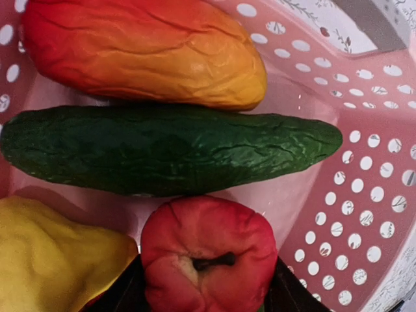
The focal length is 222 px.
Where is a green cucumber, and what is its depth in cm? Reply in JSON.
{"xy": [169, 149], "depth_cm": 7.9}
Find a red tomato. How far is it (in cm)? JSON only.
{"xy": [208, 253], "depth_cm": 7.6}
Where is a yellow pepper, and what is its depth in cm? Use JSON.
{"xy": [58, 260], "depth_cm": 6.9}
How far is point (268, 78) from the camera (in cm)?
12.6
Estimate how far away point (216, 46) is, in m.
0.075
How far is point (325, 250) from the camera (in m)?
0.115
